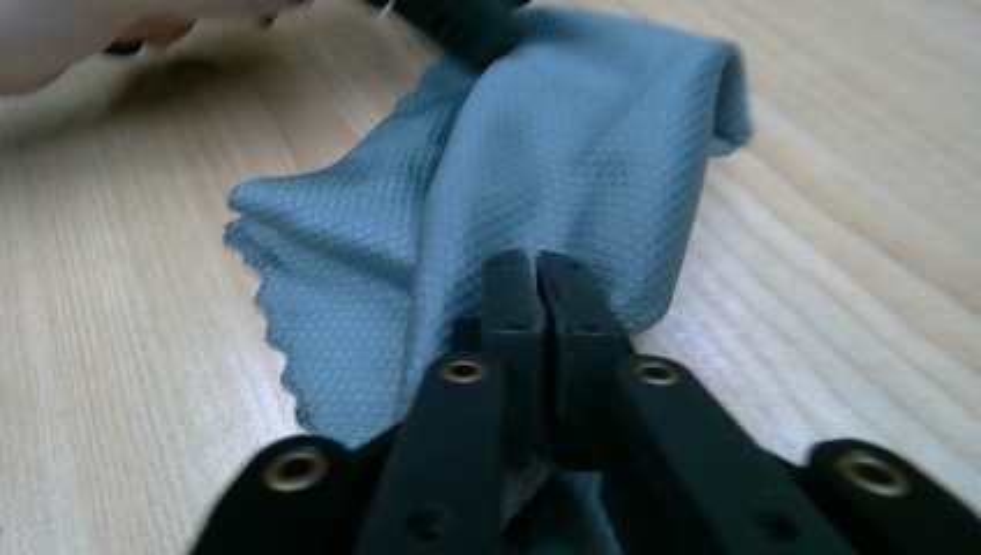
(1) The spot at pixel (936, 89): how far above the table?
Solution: approximately 0.0 in
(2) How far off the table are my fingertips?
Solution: approximately 1.0 in
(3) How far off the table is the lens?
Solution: approximately 5.1 in
